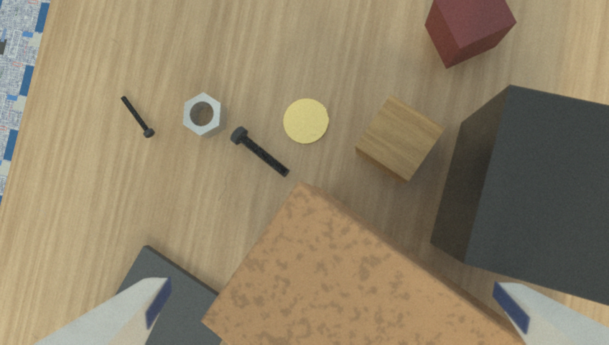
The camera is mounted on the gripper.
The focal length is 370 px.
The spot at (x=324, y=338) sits 113 millimetres from the camera.
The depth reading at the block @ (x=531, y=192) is 116 millimetres.
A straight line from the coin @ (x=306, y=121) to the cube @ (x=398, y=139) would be 51 millimetres long.
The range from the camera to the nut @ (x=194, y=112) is 193 millimetres.
